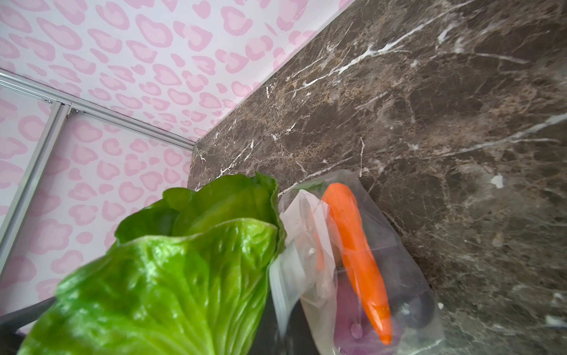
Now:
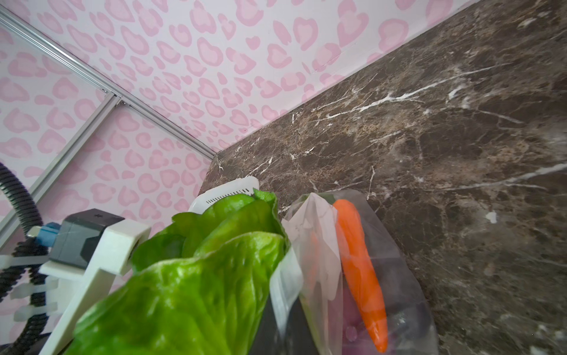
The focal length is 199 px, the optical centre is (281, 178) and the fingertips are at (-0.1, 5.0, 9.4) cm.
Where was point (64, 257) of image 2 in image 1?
out of view
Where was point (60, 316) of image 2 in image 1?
out of view
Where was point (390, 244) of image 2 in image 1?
[387, 231]
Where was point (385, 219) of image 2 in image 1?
[382, 196]
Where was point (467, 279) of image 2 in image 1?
[475, 252]
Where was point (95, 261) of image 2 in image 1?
out of view
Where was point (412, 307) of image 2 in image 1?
[415, 298]
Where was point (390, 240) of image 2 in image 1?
[386, 226]
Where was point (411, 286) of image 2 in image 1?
[413, 274]
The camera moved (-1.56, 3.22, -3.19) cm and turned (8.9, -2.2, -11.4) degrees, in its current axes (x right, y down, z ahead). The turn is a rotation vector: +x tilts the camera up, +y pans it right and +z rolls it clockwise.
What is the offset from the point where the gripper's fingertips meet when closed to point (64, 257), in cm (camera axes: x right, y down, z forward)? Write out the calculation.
In image 1: out of view, so can't triangulate
Depth ≈ 13.4 cm
Right of the camera ≈ -14.7 cm
Down from the camera ≈ 5.0 cm
From the fingertips = (right, down, depth) − fingertips = (-14.7, 5.0, 13.4) − (-0.1, 5.0, 9.4) = (-14.6, 0.0, 4.0) cm
Is that point where the fingertips would close? no
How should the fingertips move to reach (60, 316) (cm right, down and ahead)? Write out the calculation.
In image 1: out of view, so can't triangulate
Depth ≈ 14.2 cm
Right of the camera ≈ -15.9 cm
Down from the camera ≈ 9.2 cm
From the fingertips = (right, down, depth) − fingertips = (-15.9, 9.2, 14.2) − (-0.1, 5.0, 9.4) = (-15.8, 4.2, 4.8) cm
Is that point where the fingertips would close? no
